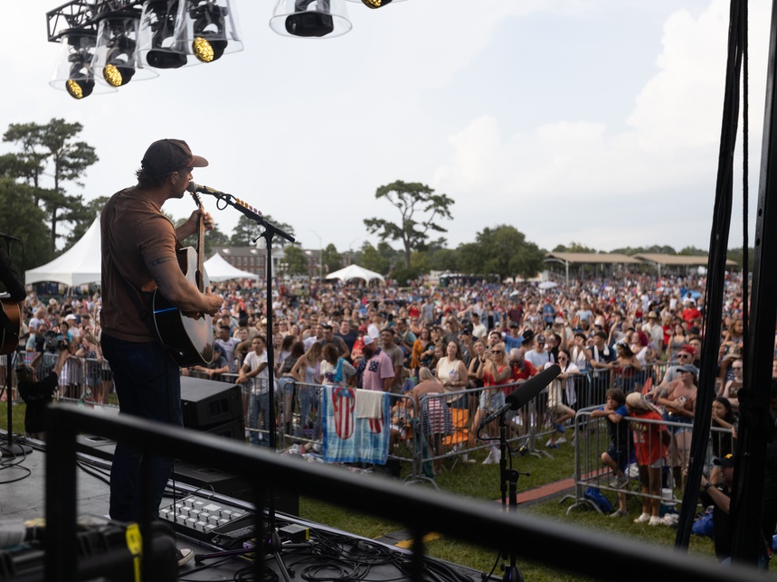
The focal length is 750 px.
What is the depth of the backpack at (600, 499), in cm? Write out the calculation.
Opposite edges: (585, 489), (613, 512)
True size across the view: about 36.6 cm
Size in pixels = sqrt((613 - 585)^2 + (512 - 489)^2) = 36 px
Distance = focal length * true size / size in pixels = 750 * 36.6 / 36 = 762.5 cm
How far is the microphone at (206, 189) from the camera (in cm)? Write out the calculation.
Opposite edges: (188, 185), (218, 195)
True size across the view: about 16.0 cm
Size in pixels = sqrt((218 - 188)^2 + (195 - 185)^2) = 32 px
Distance = focal length * true size / size in pixels = 750 * 16.0 / 32 = 375.0 cm
